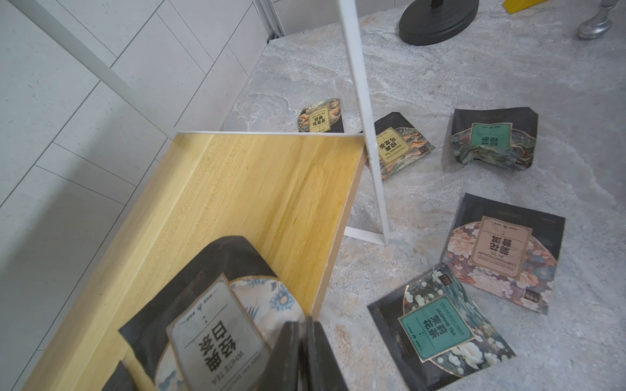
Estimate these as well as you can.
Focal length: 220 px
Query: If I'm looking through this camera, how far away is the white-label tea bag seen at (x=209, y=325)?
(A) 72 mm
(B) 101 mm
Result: (B)
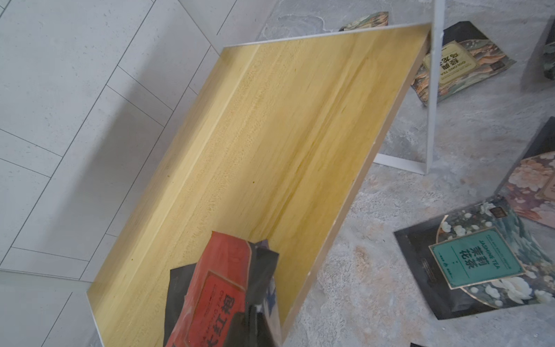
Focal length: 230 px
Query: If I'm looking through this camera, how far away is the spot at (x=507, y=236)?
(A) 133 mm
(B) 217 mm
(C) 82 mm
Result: (B)
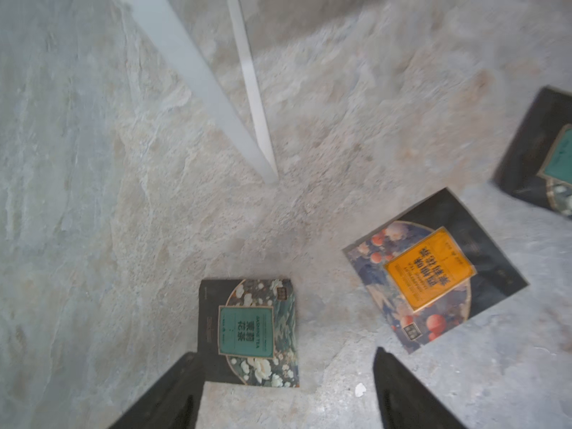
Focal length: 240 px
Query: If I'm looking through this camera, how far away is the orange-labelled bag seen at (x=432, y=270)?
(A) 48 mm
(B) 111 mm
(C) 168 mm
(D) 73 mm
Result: (C)
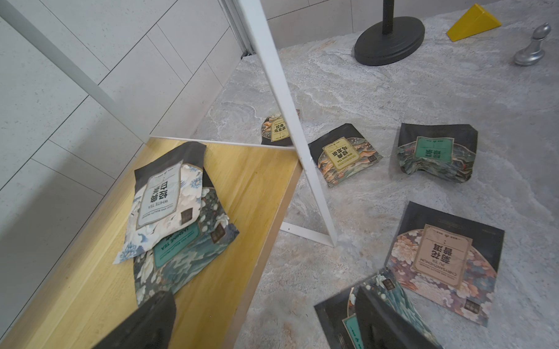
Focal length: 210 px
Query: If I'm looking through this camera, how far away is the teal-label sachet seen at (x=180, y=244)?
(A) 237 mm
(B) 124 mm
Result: (B)
